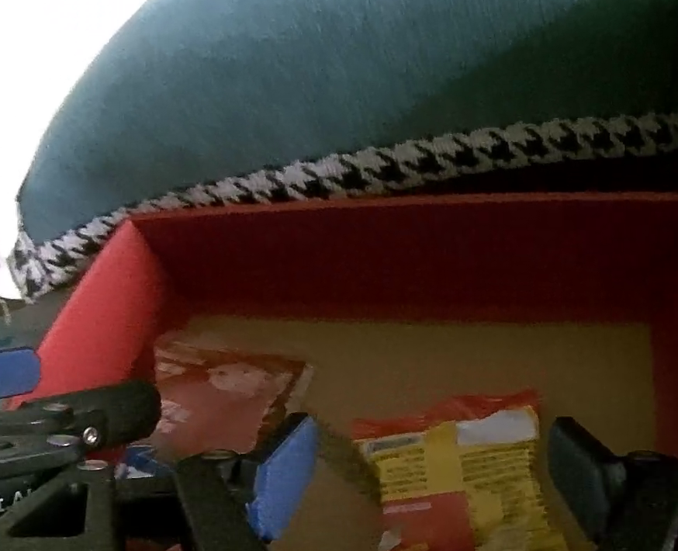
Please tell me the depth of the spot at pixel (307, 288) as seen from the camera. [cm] The spot at pixel (307, 288) sits about 29.2 cm away.
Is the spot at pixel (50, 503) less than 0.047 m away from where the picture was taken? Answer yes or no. No
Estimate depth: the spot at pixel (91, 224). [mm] About 310 mm from the camera.
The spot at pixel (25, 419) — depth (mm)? Looks like 123 mm.
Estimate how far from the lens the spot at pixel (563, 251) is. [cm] Somewhere near 22.8 cm.
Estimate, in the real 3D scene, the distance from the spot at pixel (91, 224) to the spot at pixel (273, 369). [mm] Roughly 137 mm in a straight line.
